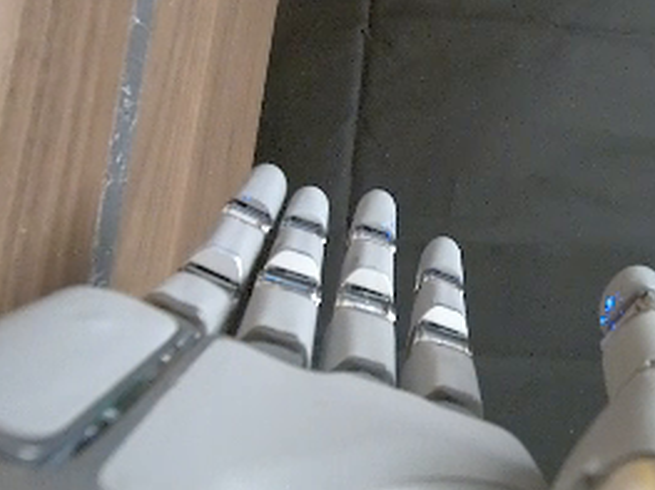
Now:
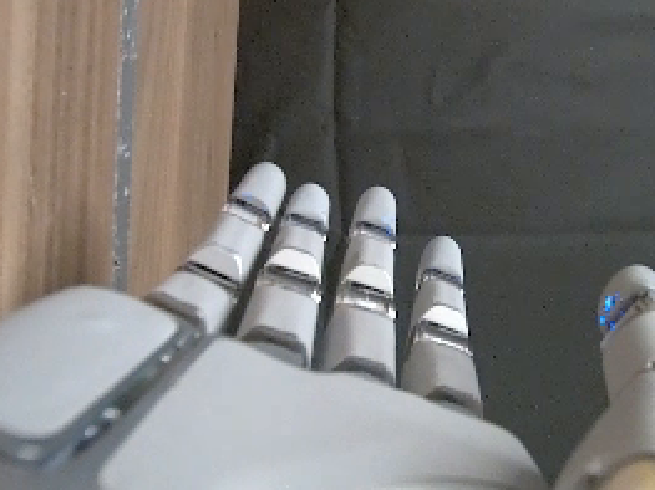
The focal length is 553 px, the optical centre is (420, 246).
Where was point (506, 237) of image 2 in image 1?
[524, 359]
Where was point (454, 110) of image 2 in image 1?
[474, 224]
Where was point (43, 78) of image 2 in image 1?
[5, 210]
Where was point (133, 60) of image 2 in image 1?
[129, 178]
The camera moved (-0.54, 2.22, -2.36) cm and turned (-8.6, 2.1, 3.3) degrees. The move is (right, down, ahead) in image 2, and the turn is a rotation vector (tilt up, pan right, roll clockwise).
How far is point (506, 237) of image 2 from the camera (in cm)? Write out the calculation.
Same point in image 1: (524, 359)
Lens distortion: small, but non-square pixels can throw off triangulation
Depth ~ 55.7 cm
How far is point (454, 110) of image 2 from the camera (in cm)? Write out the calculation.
Same point in image 1: (474, 224)
Lens distortion: small, but non-square pixels can throw off triangulation
Depth ~ 53.2 cm
